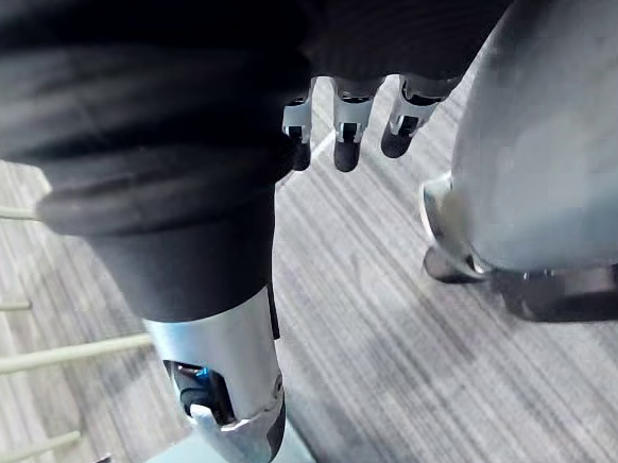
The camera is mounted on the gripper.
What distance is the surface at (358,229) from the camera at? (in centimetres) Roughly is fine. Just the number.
51

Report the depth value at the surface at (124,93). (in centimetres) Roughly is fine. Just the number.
4

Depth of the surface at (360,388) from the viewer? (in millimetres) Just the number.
482

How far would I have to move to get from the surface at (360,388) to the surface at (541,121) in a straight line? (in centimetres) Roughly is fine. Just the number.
46

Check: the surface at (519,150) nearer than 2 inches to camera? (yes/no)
no

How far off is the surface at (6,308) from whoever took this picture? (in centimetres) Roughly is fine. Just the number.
88

